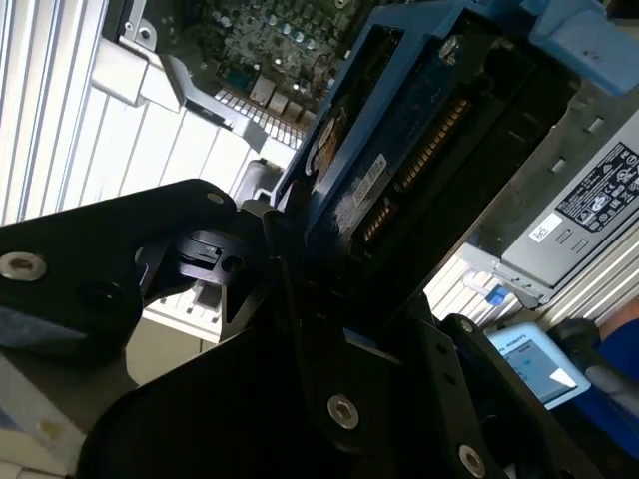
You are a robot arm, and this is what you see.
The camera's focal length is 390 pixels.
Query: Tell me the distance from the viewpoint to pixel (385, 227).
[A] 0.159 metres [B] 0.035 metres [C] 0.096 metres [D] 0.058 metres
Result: C
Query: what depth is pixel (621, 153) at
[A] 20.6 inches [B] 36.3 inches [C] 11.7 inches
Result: C
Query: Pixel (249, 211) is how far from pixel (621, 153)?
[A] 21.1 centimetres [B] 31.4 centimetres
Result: B
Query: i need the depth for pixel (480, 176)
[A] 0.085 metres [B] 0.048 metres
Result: A
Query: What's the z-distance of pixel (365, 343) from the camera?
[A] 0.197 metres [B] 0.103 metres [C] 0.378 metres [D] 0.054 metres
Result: B
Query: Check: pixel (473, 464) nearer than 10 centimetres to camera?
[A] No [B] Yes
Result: B
